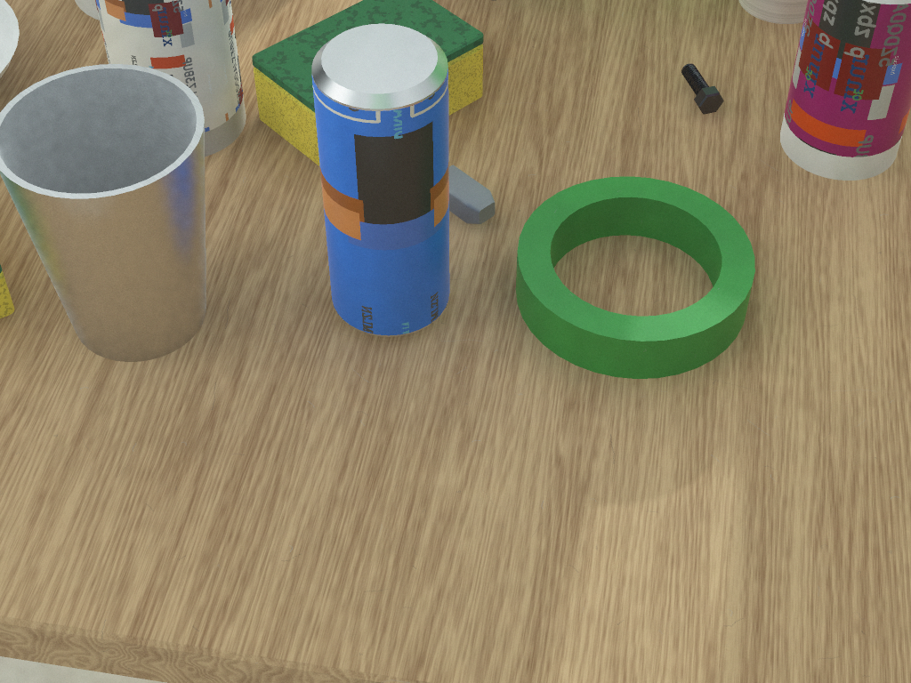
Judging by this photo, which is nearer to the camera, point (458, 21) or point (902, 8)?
point (902, 8)

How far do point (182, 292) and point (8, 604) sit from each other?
14.7 centimetres

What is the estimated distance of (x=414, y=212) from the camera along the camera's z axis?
1.933 feet

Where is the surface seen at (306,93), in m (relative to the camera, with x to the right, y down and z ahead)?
(-0.071, -0.119, 0.697)

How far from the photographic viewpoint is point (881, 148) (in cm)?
70.4

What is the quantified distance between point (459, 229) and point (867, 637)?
26.9 centimetres

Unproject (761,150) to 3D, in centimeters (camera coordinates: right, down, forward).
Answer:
(15.4, -9.6, 73.1)

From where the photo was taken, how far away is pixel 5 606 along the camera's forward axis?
0.551 metres

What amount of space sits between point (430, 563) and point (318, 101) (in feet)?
0.603

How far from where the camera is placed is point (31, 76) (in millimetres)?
772

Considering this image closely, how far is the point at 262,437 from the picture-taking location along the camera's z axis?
60.6 cm

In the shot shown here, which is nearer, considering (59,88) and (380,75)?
(380,75)

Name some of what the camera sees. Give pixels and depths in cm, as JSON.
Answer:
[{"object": "cup", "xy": [124, 235], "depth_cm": 56.8}, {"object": "bolt", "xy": [702, 90], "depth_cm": 74.5}]

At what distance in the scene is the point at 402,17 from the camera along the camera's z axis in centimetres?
73.9

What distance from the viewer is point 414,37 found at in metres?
0.570

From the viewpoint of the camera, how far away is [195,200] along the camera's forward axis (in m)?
0.588

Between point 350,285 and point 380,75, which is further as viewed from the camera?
point 350,285

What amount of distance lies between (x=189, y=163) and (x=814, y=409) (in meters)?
0.278
